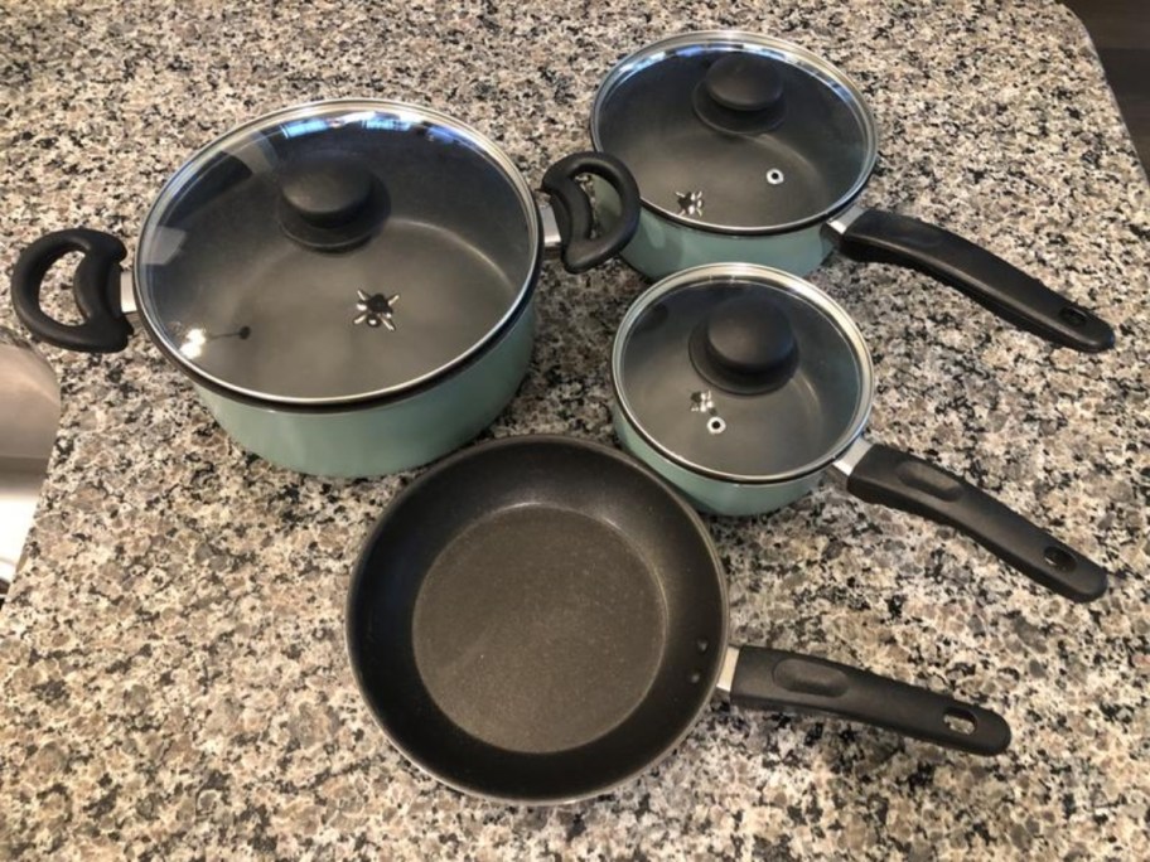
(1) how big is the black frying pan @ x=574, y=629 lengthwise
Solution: 353 mm
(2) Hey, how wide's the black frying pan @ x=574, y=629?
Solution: 187 mm
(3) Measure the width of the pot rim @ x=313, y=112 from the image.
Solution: 220 mm
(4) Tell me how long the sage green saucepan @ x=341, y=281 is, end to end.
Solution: 329 mm
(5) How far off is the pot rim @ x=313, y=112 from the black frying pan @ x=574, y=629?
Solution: 319 mm
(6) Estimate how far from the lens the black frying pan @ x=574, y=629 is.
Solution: 695 mm
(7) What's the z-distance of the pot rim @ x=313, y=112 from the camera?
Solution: 730 mm
